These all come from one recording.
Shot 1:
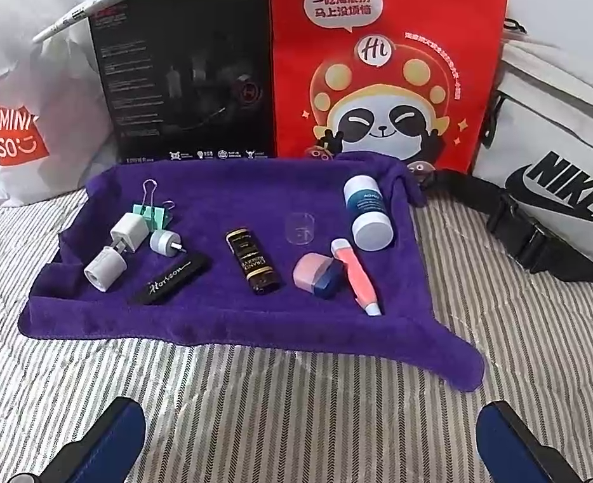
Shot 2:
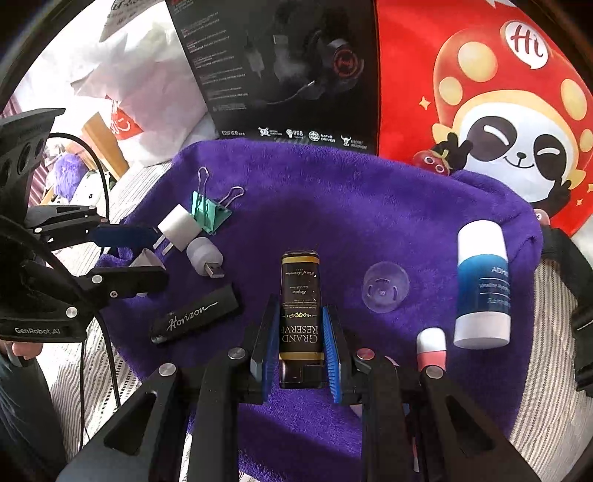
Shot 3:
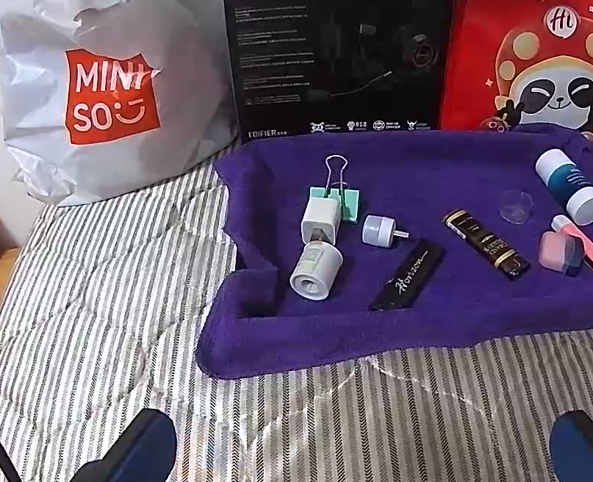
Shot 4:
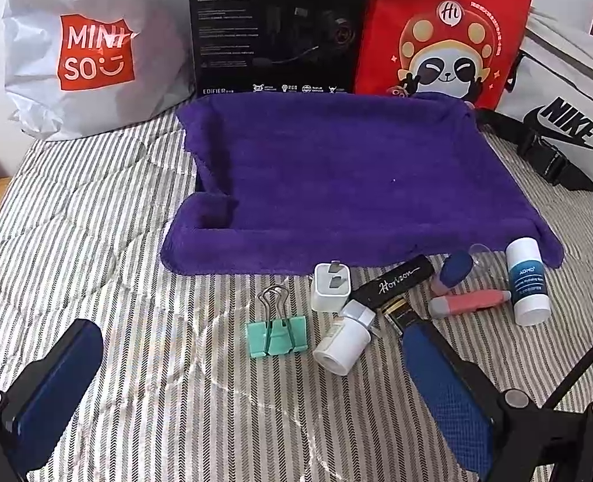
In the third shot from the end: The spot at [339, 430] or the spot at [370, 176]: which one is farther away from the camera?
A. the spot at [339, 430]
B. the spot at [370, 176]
B.
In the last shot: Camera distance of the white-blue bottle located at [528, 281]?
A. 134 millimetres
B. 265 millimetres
B.
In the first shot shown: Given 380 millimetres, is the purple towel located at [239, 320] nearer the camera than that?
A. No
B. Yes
B.
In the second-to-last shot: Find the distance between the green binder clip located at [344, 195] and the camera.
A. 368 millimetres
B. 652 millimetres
A.
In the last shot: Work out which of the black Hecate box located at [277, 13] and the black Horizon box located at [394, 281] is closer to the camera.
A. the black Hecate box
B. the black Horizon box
B.
